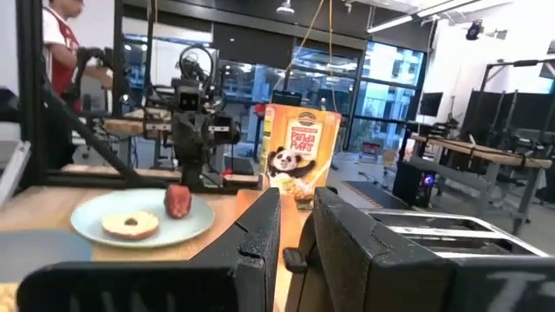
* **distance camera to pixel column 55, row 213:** 21.7 inches.
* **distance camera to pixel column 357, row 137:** 158.9 inches.
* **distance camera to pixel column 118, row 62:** 70.0 inches.
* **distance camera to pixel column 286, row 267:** 10.0 inches.
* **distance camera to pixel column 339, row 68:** 150.7 inches.
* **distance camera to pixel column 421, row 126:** 121.3 inches.
